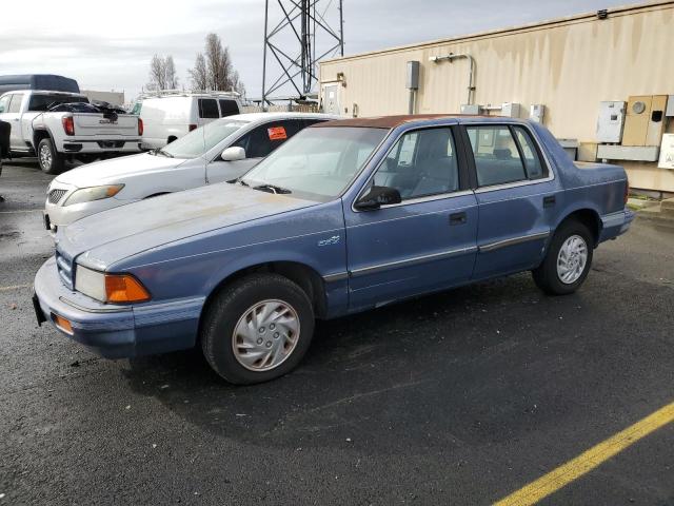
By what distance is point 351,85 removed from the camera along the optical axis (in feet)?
54.8

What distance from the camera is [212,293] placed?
3311 mm

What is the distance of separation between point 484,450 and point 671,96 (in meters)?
8.98

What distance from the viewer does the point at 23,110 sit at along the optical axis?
14.4m

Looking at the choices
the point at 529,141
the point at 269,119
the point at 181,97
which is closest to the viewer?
the point at 529,141

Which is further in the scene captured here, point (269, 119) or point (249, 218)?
point (269, 119)

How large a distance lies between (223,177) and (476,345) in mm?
3675

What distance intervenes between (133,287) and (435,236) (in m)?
2.08

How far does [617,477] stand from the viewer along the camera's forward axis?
2609mm

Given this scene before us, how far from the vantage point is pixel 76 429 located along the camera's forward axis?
2.99m

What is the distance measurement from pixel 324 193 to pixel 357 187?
9.2 inches

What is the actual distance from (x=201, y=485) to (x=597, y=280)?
4.55 meters

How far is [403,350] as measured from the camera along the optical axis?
157 inches

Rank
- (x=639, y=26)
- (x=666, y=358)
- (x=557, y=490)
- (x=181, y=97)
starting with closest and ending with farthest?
(x=557, y=490)
(x=666, y=358)
(x=639, y=26)
(x=181, y=97)

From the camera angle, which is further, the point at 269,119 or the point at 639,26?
the point at 639,26

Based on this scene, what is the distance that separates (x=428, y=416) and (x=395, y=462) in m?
0.47

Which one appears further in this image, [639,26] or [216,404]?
[639,26]

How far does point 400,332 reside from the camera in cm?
430

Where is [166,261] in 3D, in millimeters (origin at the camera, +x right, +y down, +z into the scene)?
(-922, 49, 3059)

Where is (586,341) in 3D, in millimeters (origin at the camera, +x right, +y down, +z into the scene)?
(1832, 647, 4148)

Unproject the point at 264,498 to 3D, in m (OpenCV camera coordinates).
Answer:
(-0.32, 1.08, 2.48)

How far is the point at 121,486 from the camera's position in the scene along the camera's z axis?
101 inches

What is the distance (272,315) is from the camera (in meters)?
3.42
